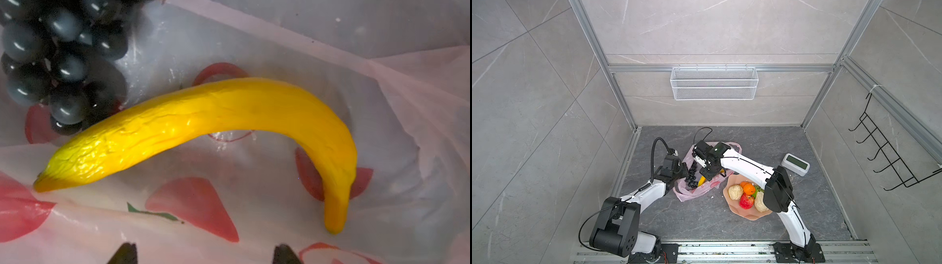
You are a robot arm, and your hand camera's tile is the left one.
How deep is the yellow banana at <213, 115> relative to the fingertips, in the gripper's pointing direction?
6.1 cm
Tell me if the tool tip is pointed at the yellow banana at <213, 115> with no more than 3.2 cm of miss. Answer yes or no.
yes
